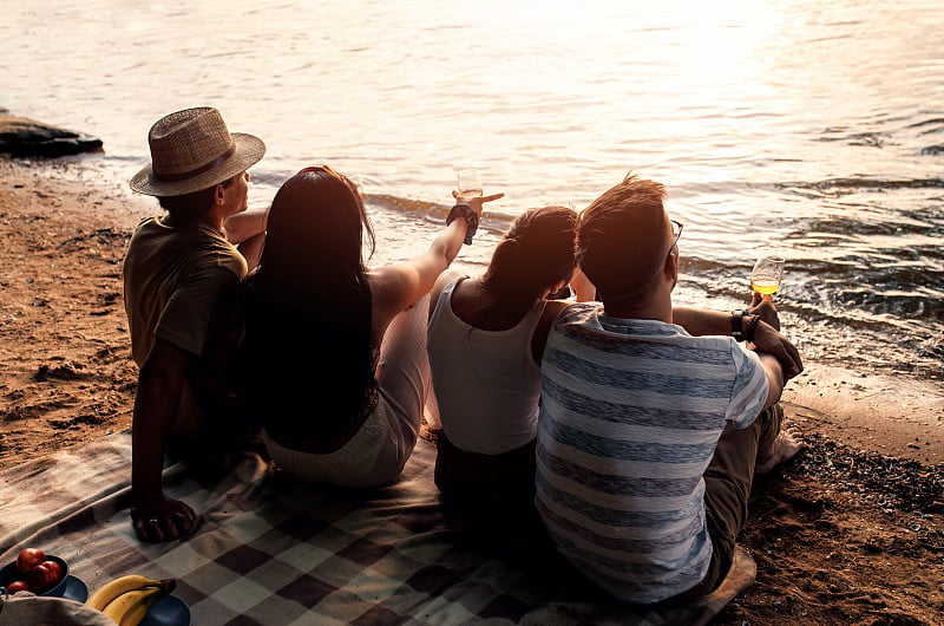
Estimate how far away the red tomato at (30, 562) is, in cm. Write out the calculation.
Opposite edges: (16, 560), (44, 560)
Physical size ≈ 8.4 cm
Apparent size = 44 - 16 = 28 px
Focal length ≈ 830 px
Depth = focal length × physical size / apparent size = 830 × 8.4 / 28 = 249.0 cm
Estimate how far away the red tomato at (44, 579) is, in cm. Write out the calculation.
Opposite edges: (28, 585), (62, 567)
Physical size ≈ 11.0 cm
Apparent size = √((62 - 28)² + (585 - 567)²) = 38 px
Depth = focal length × physical size / apparent size = 830 × 11.0 / 38 = 240.3 cm
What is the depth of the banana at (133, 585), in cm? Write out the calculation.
Opposite edges: (86, 604), (172, 580)
Physical size ≈ 27.4 cm
Apparent size = √((172 - 86)² + (604 - 580)²) = 89 px
Depth = focal length × physical size / apparent size = 830 × 27.4 / 89 = 255.5 cm
